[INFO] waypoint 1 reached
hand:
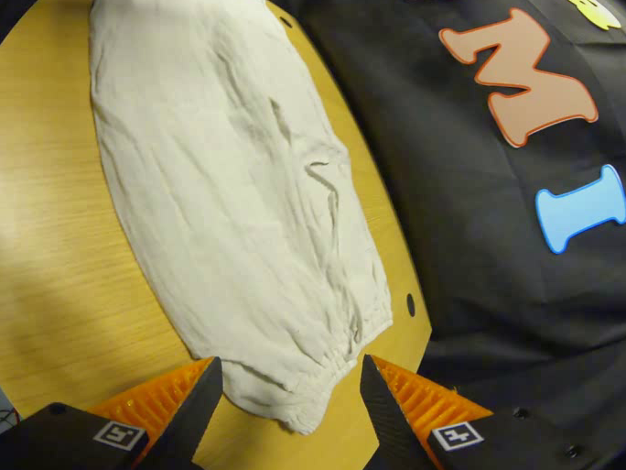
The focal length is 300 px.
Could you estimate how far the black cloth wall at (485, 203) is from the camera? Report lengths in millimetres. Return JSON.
{"estimate_mm": 589}

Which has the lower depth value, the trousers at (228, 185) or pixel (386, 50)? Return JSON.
{"estimate": "trousers at (228, 185)"}

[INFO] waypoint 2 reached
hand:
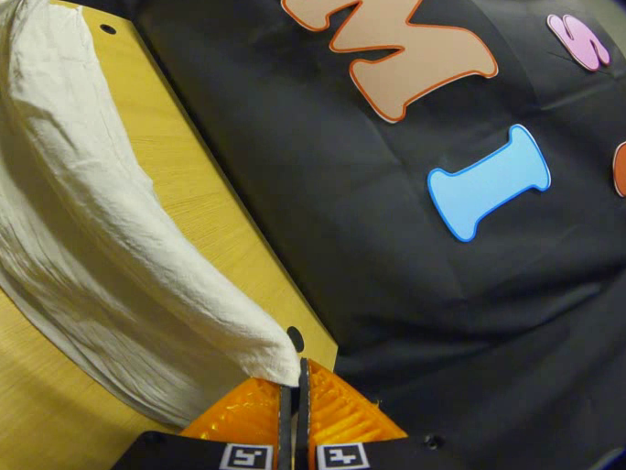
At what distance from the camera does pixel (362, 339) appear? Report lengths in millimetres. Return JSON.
{"estimate_mm": 650}

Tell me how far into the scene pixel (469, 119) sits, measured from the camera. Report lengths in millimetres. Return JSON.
{"estimate_mm": 442}

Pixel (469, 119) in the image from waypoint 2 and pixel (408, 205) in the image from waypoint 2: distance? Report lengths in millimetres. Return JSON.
{"estimate_mm": 222}

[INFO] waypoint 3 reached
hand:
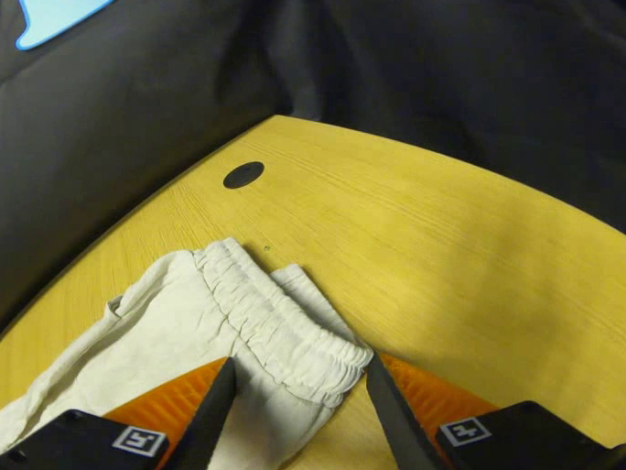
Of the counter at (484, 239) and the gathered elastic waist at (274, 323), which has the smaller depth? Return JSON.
{"estimate": "gathered elastic waist"}

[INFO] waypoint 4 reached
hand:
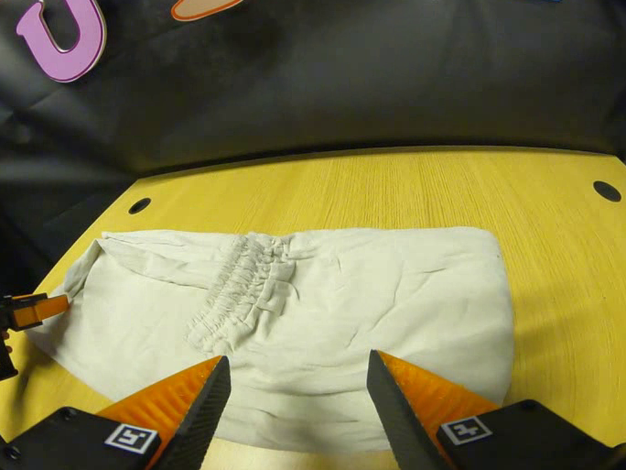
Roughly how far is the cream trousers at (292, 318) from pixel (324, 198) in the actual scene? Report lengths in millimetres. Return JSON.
{"estimate_mm": 238}

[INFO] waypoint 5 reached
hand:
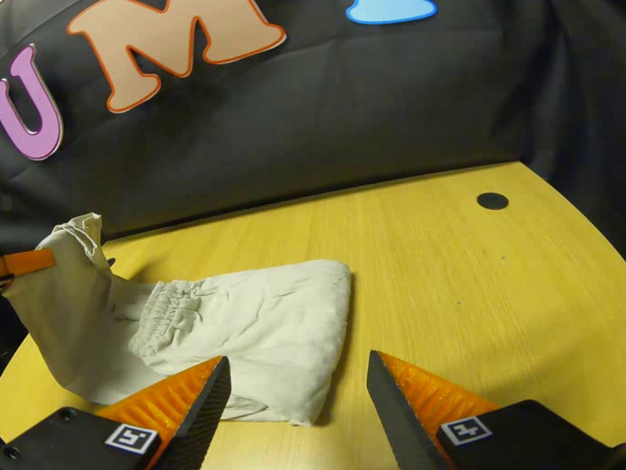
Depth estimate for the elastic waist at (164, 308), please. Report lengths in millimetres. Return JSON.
{"estimate_mm": 350}

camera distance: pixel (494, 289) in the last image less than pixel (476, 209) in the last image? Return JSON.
{"estimate": true}

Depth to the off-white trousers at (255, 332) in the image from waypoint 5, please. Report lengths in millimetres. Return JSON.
{"estimate_mm": 310}

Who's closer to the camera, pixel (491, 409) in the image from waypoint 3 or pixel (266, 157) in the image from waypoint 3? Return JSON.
{"estimate": "pixel (491, 409) in the image from waypoint 3"}

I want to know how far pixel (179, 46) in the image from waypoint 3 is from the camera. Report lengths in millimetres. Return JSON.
{"estimate_mm": 303}

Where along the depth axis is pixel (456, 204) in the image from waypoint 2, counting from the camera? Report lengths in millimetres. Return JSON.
{"estimate_mm": 498}

